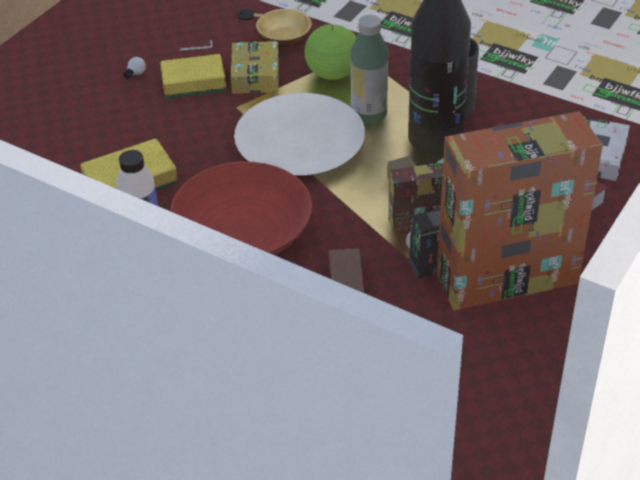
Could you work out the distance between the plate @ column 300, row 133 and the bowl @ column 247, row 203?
0.5 ft.

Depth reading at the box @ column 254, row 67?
5.7 ft.

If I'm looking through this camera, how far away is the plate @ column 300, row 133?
5.5 ft.

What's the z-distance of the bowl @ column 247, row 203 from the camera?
5.1 ft.

